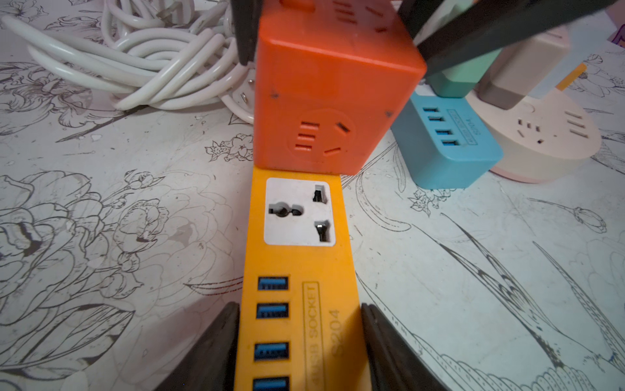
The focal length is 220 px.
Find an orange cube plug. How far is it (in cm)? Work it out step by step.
Position in the image: (331, 94)
Endpoints: (255, 83), (414, 89)
Span in the image = √((414 - 255)² + (89 - 83)²) = 159 px
Actual span ≈ 5.6 cm
Depth = focal length · actual span / span in the image = 220 · 5.6 / 159 = 7.7 cm
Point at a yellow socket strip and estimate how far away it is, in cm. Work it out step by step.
Position in the image: (297, 264)
Endpoints: (243, 278), (355, 278)
Span in the image = 355 - 243 = 112 px
Actual span ≈ 4.4 cm
Depth = focal length · actual span / span in the image = 220 · 4.4 / 112 = 8.6 cm
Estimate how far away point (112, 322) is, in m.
0.102
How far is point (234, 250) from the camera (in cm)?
12.4
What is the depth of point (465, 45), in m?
0.074
